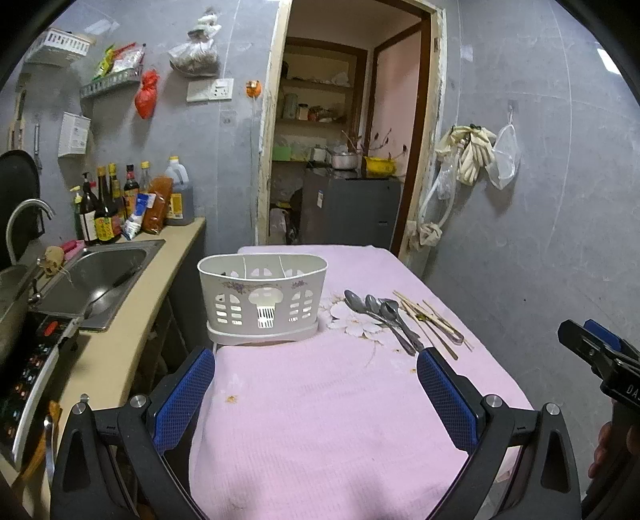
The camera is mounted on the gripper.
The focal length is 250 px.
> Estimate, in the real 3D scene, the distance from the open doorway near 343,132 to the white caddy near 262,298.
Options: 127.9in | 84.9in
84.9in
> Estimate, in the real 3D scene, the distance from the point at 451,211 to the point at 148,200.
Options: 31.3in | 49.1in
49.1in
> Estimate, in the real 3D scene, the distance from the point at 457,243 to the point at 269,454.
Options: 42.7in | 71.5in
42.7in
